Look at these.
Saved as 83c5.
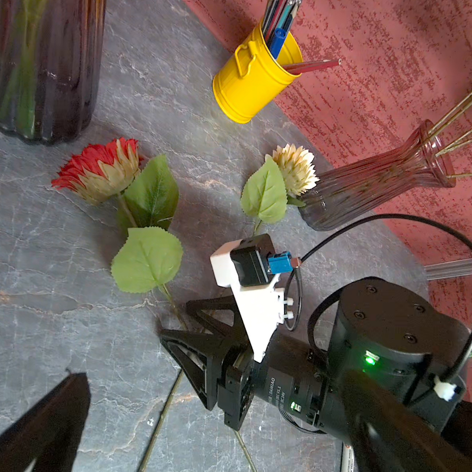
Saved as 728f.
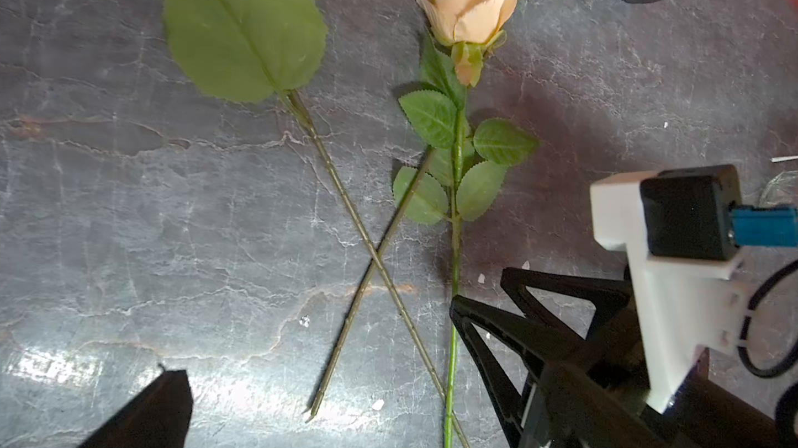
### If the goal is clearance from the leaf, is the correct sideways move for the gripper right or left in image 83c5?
right

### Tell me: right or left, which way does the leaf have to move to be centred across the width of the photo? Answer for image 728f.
right

